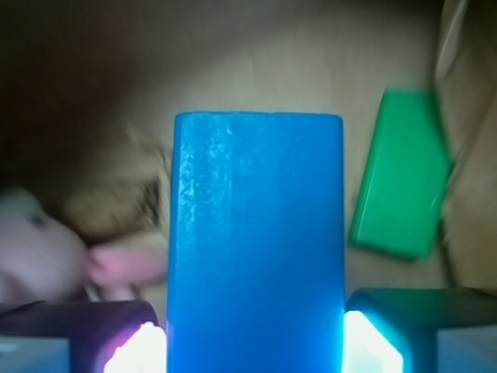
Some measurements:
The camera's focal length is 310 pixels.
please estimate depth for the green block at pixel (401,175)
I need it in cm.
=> 11.1 cm
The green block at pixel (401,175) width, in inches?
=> 1.1 in
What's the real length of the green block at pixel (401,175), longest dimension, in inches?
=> 2.5 in
